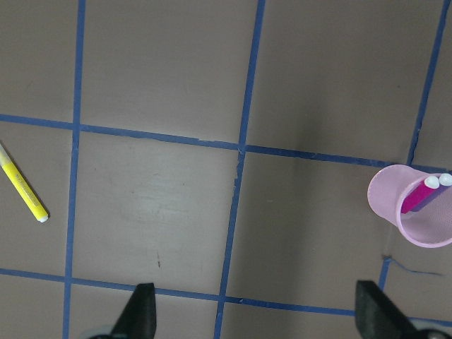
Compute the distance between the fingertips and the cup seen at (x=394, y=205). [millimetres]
The gap is 292 mm.
